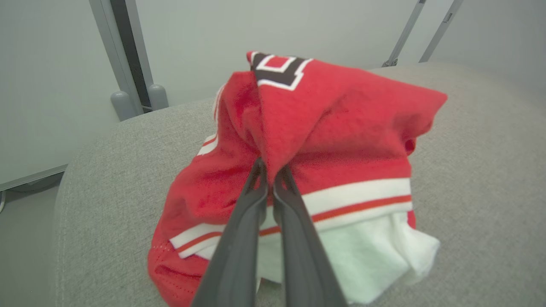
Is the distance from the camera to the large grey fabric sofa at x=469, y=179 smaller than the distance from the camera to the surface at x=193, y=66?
Yes

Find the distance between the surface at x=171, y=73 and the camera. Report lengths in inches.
19.7 inches

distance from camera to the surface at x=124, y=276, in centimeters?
13.4 centimeters

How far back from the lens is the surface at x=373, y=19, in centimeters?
73.0 centimeters

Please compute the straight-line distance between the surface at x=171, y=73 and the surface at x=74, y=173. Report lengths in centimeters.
36.4 centimeters

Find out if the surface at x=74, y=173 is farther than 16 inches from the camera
No

